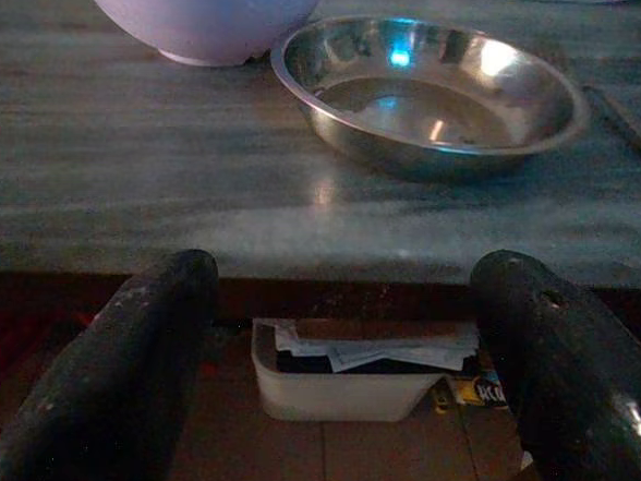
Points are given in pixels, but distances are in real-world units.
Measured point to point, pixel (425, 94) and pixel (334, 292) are 6 in apart.
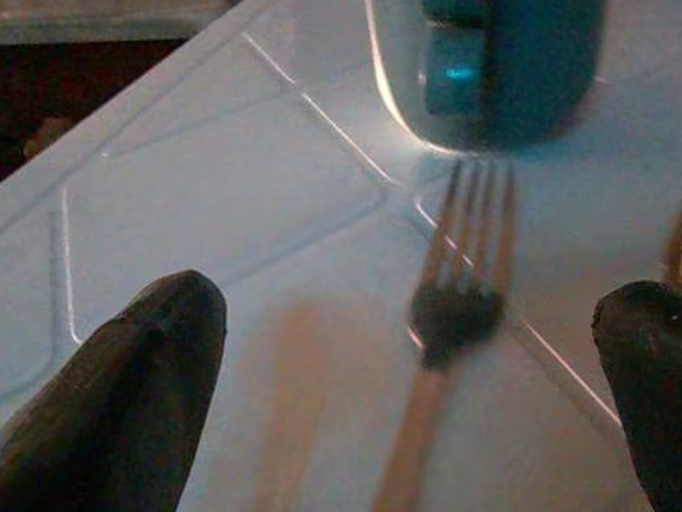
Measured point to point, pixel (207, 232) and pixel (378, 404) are 3 in apart.
